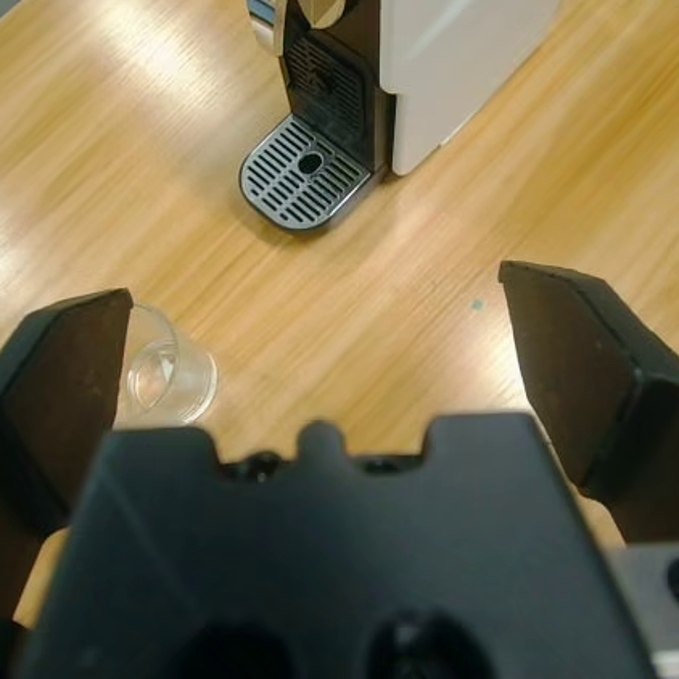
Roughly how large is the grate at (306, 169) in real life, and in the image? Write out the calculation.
True size ≈ 7.3 cm
Opposite edges: (270, 217), (328, 142)
Apparent size = √((328 - 270)² + (217 - 142)²) = 95 px
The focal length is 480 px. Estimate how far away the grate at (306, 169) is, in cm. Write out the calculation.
Distance = focal length · true size / apparent size = 480 · 7.3 / 95 = 36.9 cm
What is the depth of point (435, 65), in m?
0.28
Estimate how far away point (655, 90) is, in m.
0.37
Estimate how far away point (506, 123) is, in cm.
37.4
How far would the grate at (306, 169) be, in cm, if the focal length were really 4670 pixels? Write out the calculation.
Distance = focal length · true size / apparent size = 4670 · 7.3 / 95 = 358.9 cm
